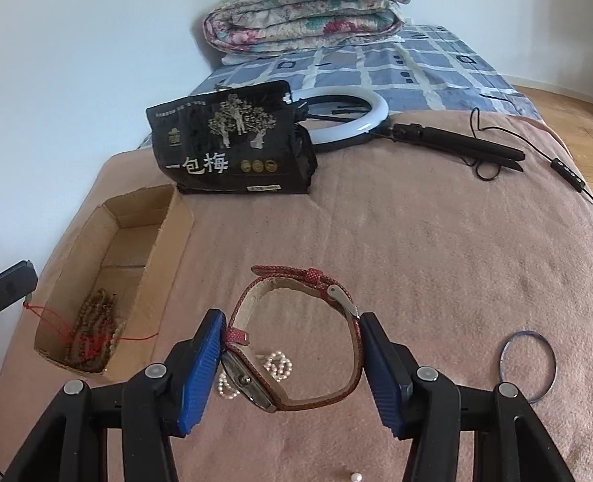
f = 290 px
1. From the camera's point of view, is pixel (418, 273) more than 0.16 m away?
yes
